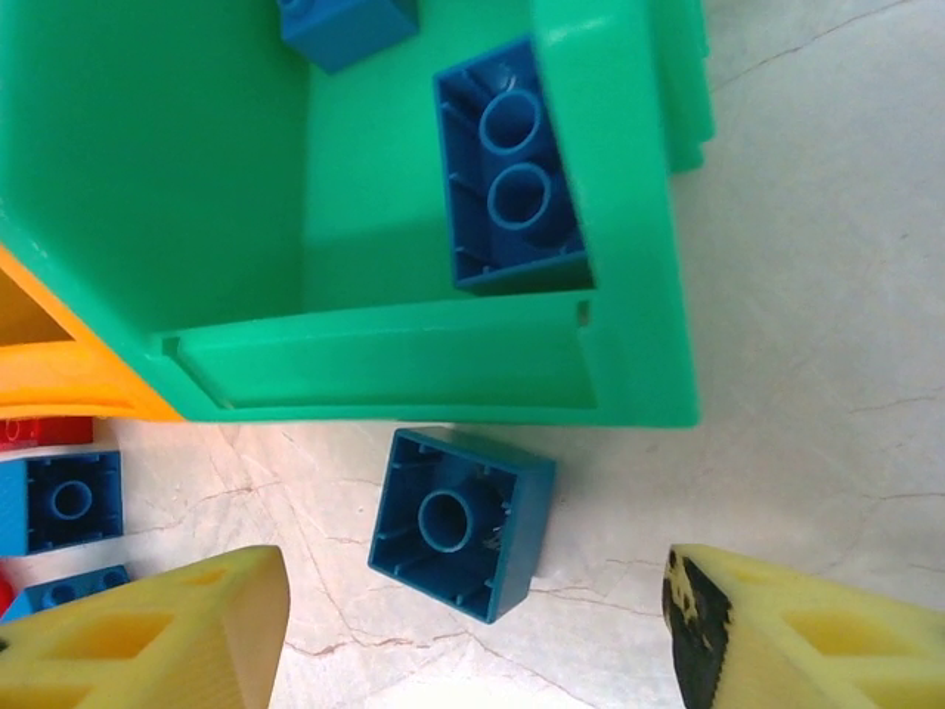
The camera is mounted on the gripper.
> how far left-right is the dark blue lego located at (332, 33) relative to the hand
left by 4 cm
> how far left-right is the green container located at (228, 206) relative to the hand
left by 6 cm
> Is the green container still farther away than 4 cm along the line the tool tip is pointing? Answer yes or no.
yes
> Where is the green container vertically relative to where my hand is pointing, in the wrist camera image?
up by 4 cm
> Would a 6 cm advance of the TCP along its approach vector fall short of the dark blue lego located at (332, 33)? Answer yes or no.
yes
